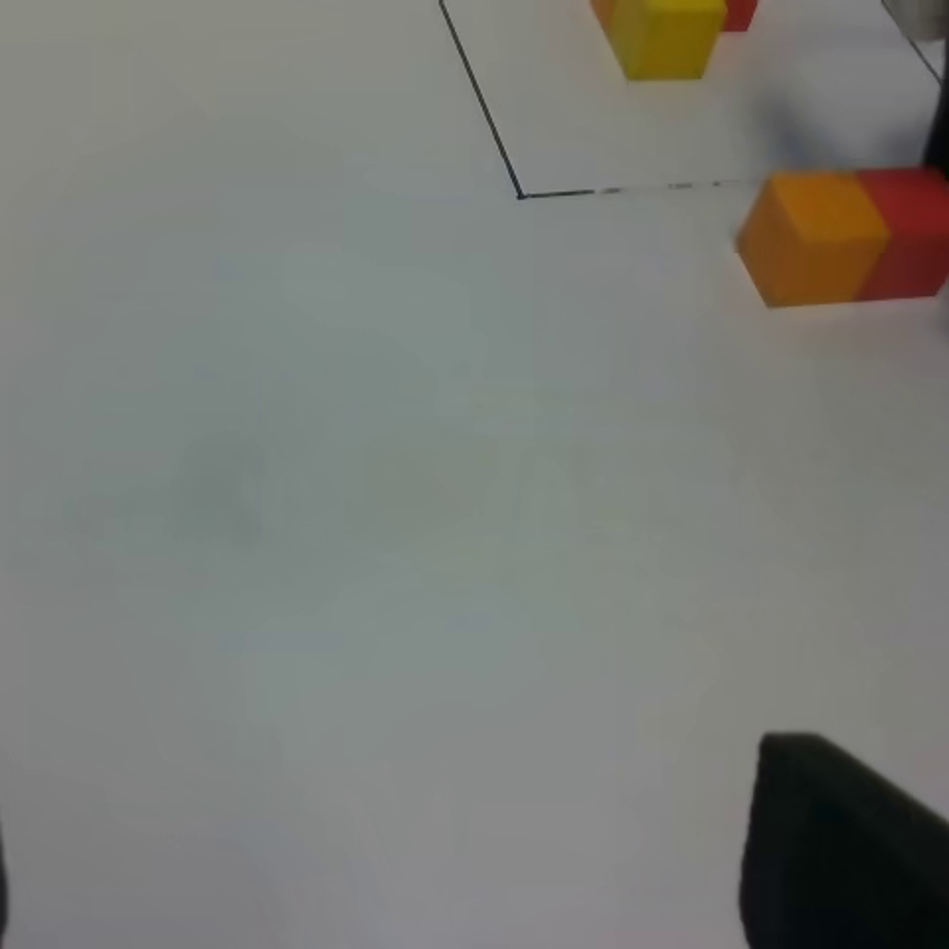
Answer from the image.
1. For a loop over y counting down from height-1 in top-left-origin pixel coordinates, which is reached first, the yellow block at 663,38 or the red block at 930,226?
the red block
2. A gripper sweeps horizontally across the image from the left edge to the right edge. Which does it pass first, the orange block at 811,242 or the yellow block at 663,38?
the yellow block
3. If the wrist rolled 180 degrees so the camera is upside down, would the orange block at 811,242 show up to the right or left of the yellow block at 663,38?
left
